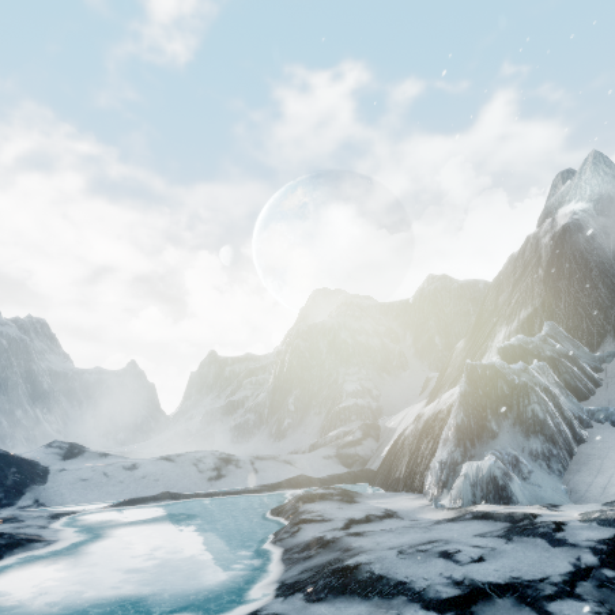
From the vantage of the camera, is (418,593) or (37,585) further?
(37,585)

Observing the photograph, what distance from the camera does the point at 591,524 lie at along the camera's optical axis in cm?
1177

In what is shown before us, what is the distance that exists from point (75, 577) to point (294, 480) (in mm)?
20722

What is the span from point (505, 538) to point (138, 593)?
10.5 metres

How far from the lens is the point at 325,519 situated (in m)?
18.6

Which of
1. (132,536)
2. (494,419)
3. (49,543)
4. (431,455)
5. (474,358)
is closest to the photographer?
(49,543)

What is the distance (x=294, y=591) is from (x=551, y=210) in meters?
54.0

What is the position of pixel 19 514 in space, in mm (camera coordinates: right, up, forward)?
(-15919, -11517, 24193)

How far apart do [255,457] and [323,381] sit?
90.2ft

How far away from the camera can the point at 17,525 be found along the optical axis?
21.5m

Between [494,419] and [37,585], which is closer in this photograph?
[37,585]

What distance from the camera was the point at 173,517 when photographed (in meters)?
23.6

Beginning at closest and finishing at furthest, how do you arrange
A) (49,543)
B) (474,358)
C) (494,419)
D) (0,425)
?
(49,543), (494,419), (474,358), (0,425)

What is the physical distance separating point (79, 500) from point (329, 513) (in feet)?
68.7

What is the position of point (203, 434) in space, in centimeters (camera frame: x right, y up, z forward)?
(-1642, -2020, 6898)

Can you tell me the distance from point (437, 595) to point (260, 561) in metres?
7.91

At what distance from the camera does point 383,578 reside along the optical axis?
10.1 metres

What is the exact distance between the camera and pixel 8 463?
1256 inches

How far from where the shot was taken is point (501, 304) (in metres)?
44.0

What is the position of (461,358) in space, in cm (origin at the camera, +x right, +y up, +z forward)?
(1595, -531, 4483)

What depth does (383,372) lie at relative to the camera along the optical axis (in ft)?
223

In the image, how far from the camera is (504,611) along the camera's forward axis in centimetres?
831

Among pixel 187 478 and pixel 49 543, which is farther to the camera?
pixel 187 478
